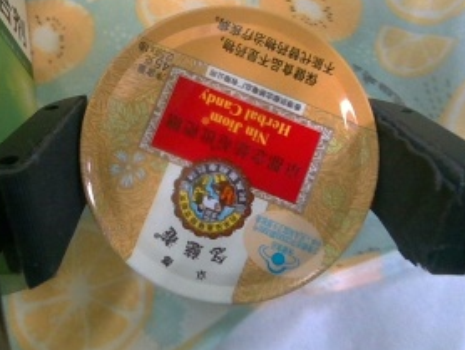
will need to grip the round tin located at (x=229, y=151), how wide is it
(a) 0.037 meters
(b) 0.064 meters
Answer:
b
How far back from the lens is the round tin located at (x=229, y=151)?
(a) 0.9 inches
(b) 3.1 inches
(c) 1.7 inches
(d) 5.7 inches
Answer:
b
